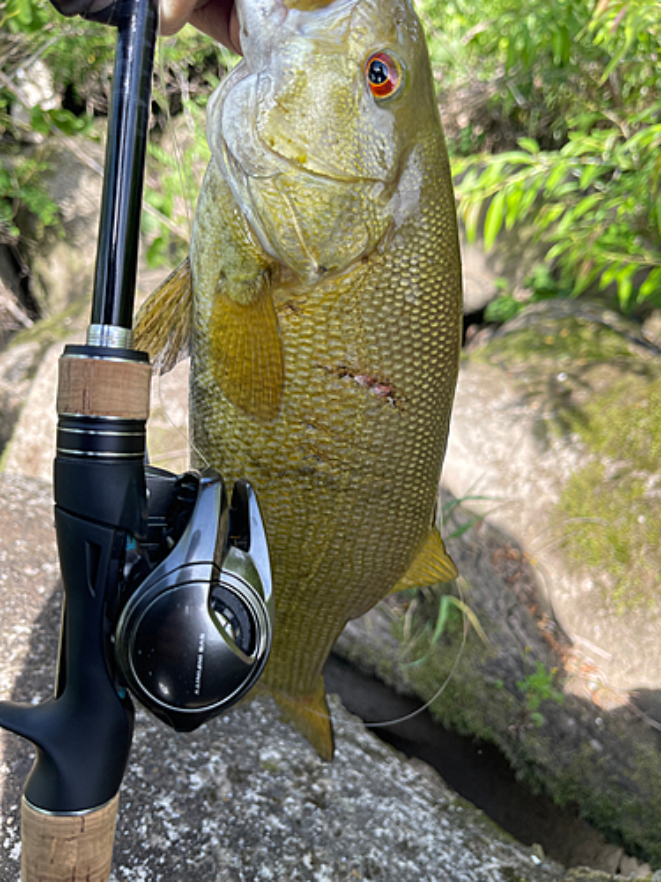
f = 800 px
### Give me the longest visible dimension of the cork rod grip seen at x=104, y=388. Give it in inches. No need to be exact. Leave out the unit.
1

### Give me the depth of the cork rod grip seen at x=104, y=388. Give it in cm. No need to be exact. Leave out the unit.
22

